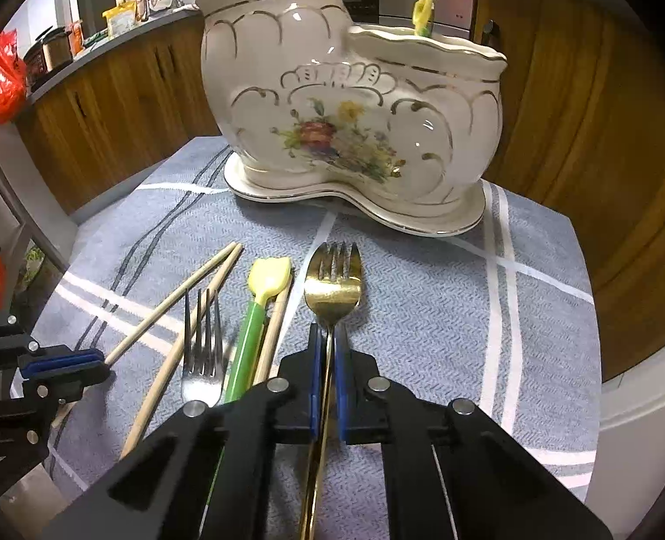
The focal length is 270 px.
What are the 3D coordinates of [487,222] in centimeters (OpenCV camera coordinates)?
(11.6, -3.5, 17.4)

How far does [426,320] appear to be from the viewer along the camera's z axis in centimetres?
13.4

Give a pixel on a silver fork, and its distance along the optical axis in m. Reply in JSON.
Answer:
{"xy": [203, 344], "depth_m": 0.126}

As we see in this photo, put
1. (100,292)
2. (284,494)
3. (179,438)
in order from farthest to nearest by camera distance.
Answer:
(100,292)
(284,494)
(179,438)

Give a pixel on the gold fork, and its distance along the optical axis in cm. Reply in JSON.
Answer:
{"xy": [332, 283], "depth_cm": 12.9}

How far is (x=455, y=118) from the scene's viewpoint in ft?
0.295

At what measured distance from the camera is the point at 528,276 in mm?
146

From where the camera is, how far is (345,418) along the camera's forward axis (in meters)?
0.070

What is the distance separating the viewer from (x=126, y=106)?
0.731 metres

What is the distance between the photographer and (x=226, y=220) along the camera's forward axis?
18.0cm

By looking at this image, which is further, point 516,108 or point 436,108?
point 516,108

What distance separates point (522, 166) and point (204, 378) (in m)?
0.396

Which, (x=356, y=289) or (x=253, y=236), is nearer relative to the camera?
(x=356, y=289)

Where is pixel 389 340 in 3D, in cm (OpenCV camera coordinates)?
(2.8, 3.5, 12.9)

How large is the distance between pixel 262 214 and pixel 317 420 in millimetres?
146

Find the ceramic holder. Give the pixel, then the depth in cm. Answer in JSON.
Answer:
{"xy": [354, 113], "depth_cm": 10.7}

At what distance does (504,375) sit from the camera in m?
0.112

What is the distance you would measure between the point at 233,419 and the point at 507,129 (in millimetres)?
394

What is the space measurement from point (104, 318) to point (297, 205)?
0.534ft

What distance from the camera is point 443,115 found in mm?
90
